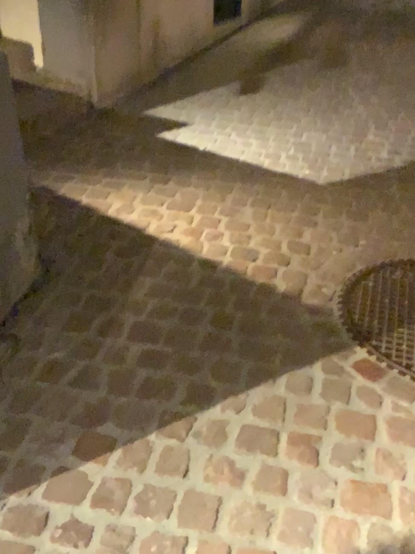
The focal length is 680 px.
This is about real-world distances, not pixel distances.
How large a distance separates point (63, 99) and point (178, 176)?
126cm

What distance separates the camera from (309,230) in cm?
263

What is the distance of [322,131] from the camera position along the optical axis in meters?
3.58

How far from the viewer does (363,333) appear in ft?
6.80

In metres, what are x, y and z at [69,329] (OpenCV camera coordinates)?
(-0.41, 0.16, 2.07)

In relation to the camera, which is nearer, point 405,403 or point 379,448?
point 379,448

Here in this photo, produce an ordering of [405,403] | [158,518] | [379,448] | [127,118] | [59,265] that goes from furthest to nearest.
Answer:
1. [127,118]
2. [59,265]
3. [405,403]
4. [379,448]
5. [158,518]

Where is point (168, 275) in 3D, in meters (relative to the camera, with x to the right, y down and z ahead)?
(-0.13, -0.01, 2.33)

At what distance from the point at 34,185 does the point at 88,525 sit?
5.64 feet

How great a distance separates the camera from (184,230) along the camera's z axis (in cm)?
259

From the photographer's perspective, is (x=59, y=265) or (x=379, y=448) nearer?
(x=379, y=448)

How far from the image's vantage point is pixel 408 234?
261 cm

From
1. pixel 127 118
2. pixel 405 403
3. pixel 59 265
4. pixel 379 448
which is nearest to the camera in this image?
pixel 379 448

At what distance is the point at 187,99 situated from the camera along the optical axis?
3936 millimetres

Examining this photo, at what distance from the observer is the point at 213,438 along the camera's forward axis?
172cm

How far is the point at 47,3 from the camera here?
150 inches

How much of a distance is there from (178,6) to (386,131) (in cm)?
182

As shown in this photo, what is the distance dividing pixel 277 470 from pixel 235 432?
6.1 inches

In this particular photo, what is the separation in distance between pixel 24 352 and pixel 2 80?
0.79m

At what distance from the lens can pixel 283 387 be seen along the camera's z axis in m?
1.88

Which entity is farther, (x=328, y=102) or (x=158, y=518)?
(x=328, y=102)

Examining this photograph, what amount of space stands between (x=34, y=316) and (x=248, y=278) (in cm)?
71

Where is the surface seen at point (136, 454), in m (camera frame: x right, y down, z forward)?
(-0.17, 0.42, 1.67)
